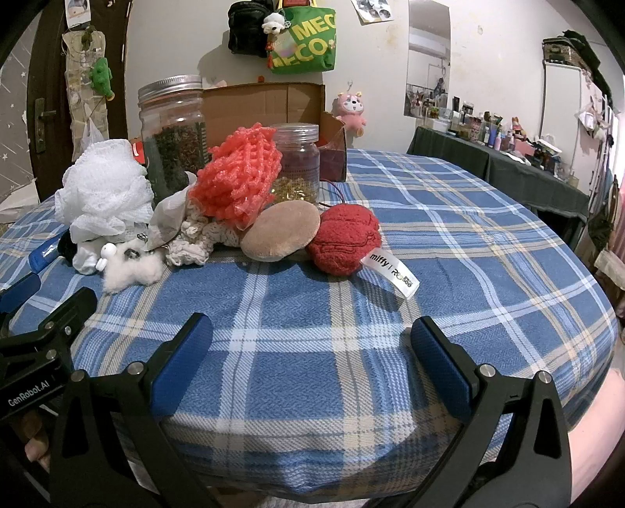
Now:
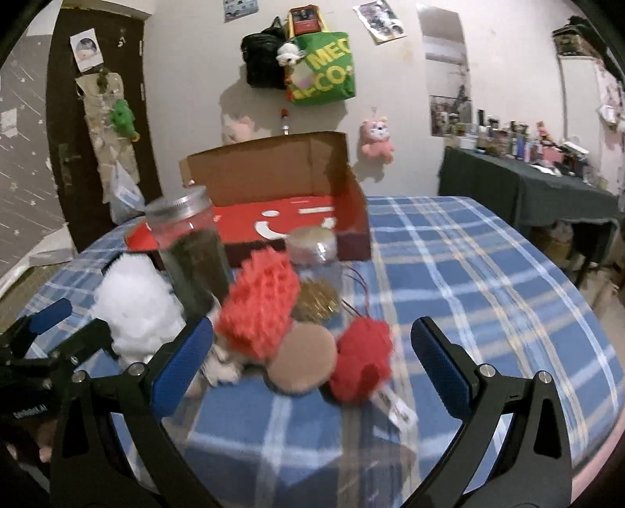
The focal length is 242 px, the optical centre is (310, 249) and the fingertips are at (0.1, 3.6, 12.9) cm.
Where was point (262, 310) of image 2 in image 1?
[246, 166]
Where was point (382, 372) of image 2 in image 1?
[373, 237]
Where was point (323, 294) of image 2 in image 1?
[301, 190]
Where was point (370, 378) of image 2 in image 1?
[361, 239]
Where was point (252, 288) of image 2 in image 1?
[236, 150]
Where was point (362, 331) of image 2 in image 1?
[346, 207]
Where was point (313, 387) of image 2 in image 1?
[293, 259]
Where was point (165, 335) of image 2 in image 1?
[130, 217]
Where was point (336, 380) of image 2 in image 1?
[322, 242]
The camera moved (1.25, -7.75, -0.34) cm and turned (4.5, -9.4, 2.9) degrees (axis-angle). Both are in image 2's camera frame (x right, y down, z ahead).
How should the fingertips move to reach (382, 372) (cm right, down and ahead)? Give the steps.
Match in image 1: (373, 237)
Lens distortion: too large to triangulate
Estimated depth ≈ 13.3 cm
Right of the camera ≈ 4.5 cm
Down from the camera ≈ 7.8 cm
From the fingertips = (right, down, depth) - fingertips = (4.5, 7.8, 13.3) - (0.1, 3.6, 12.9) = (4.4, 4.2, 0.4) cm
Would the fingertips close on that exact spot? no
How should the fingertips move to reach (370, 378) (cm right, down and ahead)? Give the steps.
Match in image 1: (361, 239)
Lens distortion: too large to triangulate
Estimated depth ≈ 13.1 cm
Right of the camera ≈ 3.7 cm
Down from the camera ≈ 8.0 cm
From the fingertips = (right, down, depth) - fingertips = (3.7, 8.0, 13.1) - (0.1, 3.6, 12.9) = (3.6, 4.4, 0.2) cm
Would the fingertips close on that exact spot? no
